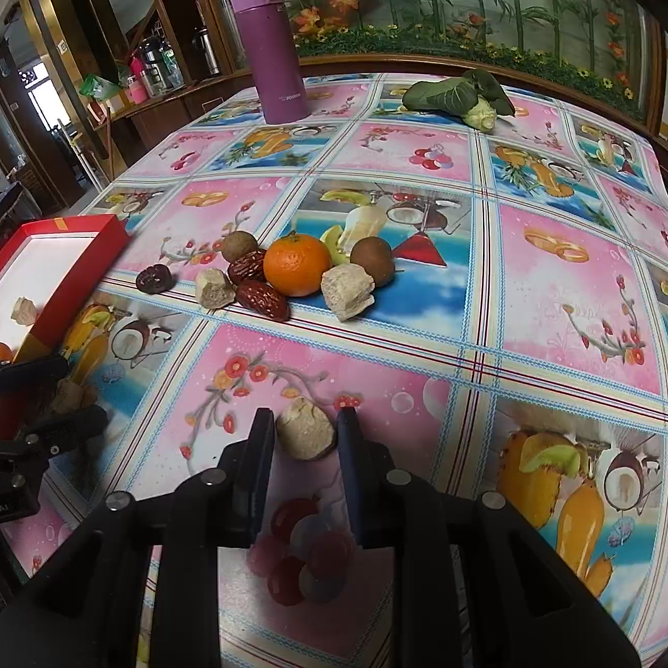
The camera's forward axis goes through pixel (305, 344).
### Give three numbers, x, y, z, in metres: the position of the purple flask relative to the camera, with axes x forward, y left, z up.
(0.281, 0.029, 0.332)

### camera frame is x forward, y left, z up. where is the leafy green vegetable, in metres?
(0.253, -0.178, 0.282)

### Where in 3D space is the tangerine, relative to the camera? Use the camera axes x forward, y left, z up and give the answer in metres.
(0.151, 0.003, 0.036)

